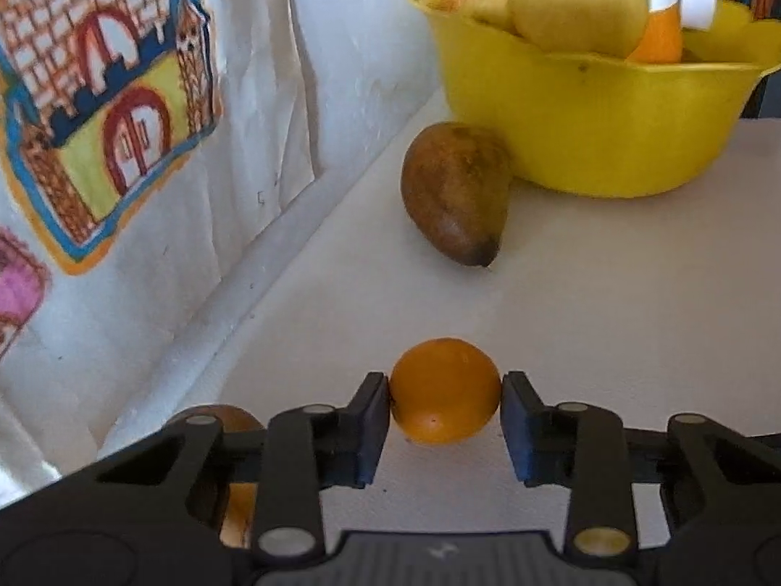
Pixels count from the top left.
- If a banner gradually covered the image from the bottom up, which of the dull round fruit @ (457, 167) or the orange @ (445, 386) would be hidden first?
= the orange
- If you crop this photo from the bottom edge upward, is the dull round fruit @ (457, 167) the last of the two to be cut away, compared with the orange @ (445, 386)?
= yes
